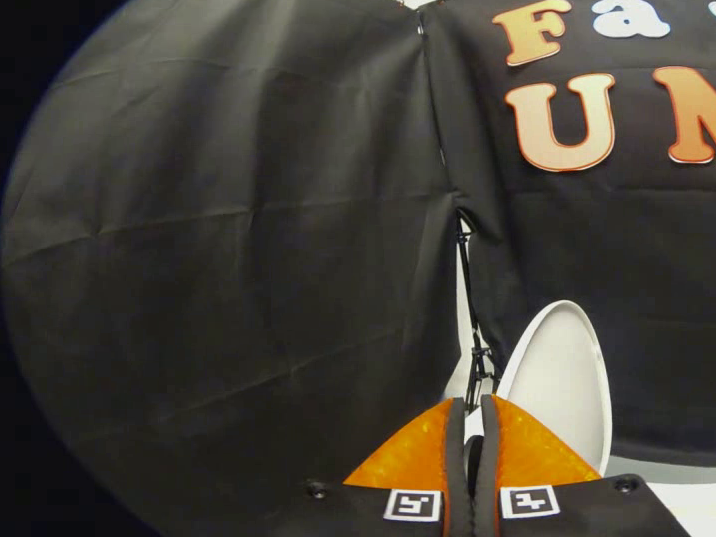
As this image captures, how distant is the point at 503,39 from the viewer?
808mm

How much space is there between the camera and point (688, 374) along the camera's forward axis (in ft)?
1.79

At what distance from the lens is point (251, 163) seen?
2.236 feet

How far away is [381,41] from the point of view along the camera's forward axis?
0.90 metres

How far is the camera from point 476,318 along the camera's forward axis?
1.29 meters

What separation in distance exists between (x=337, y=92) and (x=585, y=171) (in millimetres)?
771

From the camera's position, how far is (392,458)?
9.2cm

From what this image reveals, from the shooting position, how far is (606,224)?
0.72 m

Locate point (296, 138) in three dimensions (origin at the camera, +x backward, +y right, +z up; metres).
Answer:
(-0.751, -0.176, 0.357)

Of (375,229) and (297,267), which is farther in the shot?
(375,229)

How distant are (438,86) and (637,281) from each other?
1.07 meters

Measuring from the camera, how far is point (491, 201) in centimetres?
106.8

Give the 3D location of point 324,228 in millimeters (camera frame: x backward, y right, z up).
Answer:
(-814, -87, 112)

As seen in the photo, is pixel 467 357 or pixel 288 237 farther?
pixel 467 357

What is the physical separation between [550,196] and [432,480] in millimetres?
1020

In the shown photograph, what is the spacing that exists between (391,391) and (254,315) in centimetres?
50.7

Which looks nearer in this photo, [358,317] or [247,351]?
[247,351]
